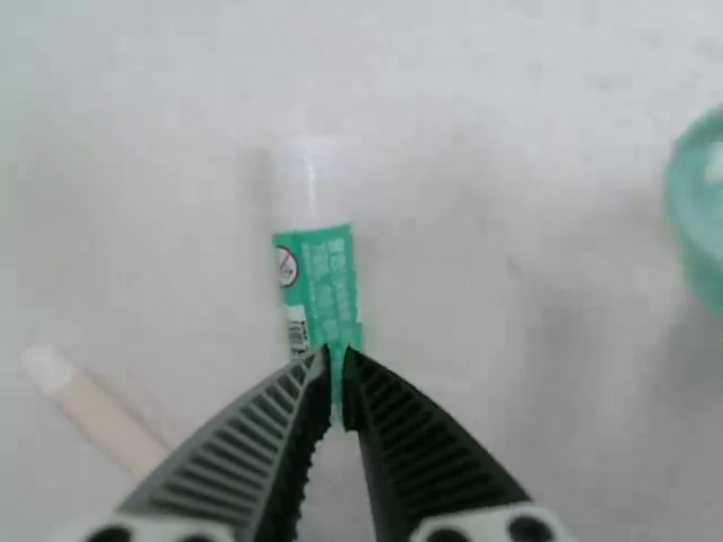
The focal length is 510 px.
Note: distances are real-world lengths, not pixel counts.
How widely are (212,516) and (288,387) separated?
0.118 feet

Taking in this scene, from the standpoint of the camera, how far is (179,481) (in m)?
0.088

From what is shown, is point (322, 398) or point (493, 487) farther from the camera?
point (322, 398)

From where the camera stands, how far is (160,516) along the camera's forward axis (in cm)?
8.1

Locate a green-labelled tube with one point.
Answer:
(314, 265)

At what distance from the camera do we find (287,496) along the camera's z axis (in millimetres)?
93

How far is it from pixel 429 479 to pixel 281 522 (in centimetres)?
2.7

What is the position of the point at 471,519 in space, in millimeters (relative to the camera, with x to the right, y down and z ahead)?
(18, 38, 76)

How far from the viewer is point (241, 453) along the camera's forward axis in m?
0.093

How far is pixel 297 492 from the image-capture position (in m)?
0.099

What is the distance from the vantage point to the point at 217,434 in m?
0.098

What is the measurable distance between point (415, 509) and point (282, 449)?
26 millimetres

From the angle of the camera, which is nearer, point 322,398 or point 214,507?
point 214,507

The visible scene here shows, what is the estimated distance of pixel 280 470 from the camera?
0.300ft

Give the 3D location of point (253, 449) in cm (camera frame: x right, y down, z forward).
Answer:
(-1.8, 3.4, 9.4)

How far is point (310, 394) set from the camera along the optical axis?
112 mm

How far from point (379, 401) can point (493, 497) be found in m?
0.031
